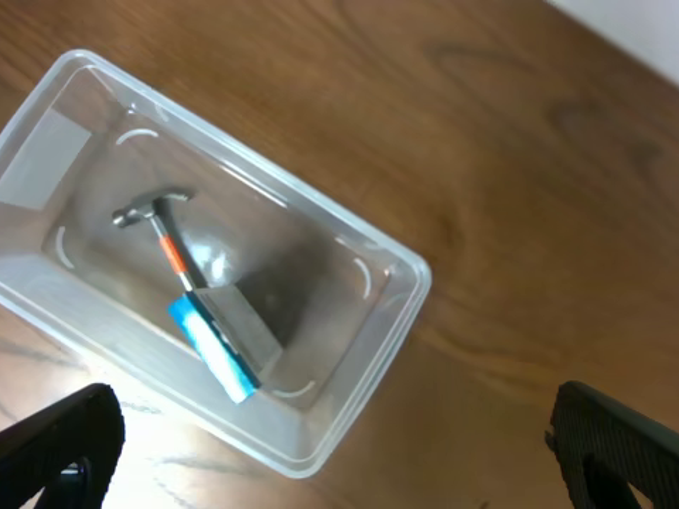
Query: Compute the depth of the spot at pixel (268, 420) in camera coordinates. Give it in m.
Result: Around 0.394m.
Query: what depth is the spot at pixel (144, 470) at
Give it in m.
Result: It's 0.413m away.
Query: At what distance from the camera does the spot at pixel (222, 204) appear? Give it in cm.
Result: Approximately 42.4cm.
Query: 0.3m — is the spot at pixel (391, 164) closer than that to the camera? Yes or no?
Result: no
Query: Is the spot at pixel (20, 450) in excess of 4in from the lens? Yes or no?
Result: no
